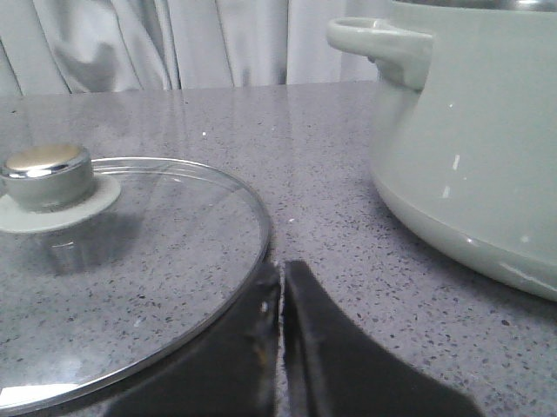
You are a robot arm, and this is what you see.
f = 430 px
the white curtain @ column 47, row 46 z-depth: 588 millimetres
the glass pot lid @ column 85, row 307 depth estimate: 223 millimetres
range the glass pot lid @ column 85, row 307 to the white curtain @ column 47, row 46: 496 millimetres
